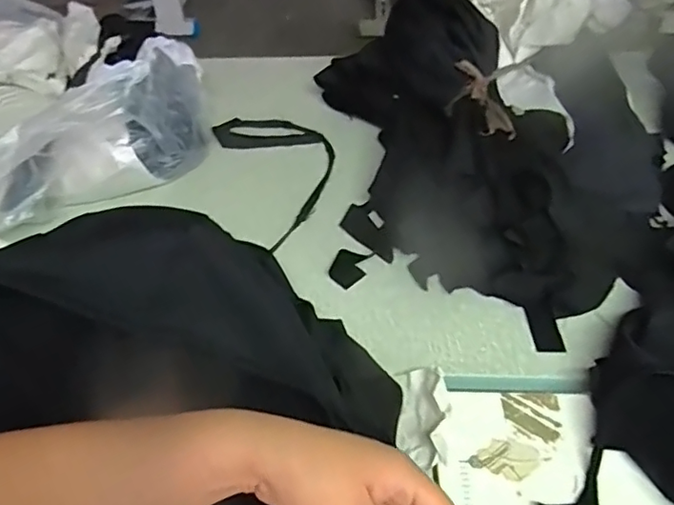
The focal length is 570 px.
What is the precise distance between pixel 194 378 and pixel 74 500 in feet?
0.504

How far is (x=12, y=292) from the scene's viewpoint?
459 mm

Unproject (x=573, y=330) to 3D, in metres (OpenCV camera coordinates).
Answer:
(0.236, 0.078, 0.582)

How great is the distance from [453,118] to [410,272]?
0.182 metres

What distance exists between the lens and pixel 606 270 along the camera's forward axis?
0.623 meters

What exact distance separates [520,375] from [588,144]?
0.826 ft

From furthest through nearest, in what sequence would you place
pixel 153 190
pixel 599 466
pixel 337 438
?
pixel 153 190 > pixel 599 466 > pixel 337 438

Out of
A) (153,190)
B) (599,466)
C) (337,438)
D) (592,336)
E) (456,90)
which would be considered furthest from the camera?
(153,190)

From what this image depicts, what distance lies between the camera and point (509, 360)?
0.558m

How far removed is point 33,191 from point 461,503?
0.555m

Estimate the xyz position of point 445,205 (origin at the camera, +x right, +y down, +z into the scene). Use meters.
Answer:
(0.119, -0.052, 0.629)

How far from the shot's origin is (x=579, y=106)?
24.46 inches

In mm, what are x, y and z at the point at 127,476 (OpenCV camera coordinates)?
(-125, 133, 330)

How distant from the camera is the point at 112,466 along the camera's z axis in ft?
1.093

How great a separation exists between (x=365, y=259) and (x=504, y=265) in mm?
148

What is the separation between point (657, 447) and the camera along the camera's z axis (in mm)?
462

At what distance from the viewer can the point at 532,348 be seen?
56.8cm

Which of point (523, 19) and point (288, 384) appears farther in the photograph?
point (523, 19)

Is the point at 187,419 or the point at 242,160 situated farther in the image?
the point at 242,160

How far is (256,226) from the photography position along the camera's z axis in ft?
2.213

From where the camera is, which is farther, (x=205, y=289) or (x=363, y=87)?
(x=363, y=87)

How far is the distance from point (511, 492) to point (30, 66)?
0.788 meters

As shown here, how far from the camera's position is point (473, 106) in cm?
61.8
